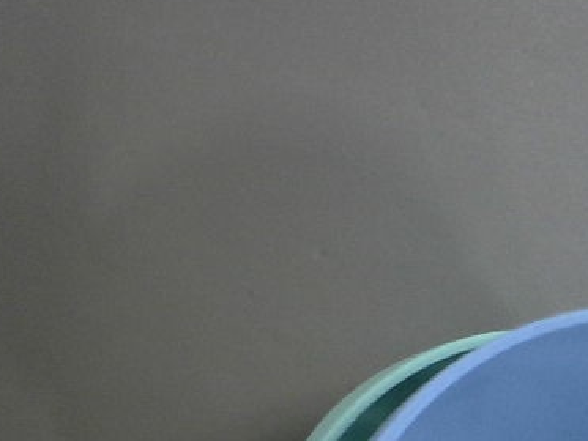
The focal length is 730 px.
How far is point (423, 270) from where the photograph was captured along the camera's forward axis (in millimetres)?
273

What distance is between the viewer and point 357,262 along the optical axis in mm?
268

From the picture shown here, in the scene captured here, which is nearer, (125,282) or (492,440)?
(492,440)

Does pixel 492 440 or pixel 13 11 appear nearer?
pixel 492 440

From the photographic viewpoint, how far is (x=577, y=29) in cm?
29.9

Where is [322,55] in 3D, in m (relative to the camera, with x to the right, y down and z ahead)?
(0.010, -0.060, 0.274)

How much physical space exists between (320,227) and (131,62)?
89 millimetres

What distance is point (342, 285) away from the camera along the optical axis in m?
0.266

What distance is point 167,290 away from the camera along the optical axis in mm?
251

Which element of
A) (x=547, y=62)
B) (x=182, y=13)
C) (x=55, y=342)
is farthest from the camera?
(x=547, y=62)

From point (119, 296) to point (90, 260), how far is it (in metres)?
0.016

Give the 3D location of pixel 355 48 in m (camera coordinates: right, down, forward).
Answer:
(0.022, -0.064, 0.277)

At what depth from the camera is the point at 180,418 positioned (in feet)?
0.812

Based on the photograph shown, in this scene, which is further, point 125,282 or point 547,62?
point 547,62

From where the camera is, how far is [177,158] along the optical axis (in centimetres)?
25.7

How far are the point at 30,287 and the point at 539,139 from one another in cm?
19.7

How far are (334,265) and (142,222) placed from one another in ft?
0.231

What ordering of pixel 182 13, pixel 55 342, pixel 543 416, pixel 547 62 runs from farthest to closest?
pixel 547 62 → pixel 182 13 → pixel 55 342 → pixel 543 416

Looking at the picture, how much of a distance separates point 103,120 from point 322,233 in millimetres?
87

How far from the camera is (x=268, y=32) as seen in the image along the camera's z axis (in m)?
0.270

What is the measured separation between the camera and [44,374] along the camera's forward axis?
239 mm

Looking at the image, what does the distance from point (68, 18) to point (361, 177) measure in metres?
0.117

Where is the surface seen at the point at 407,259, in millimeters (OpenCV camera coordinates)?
(42, 14, 272)
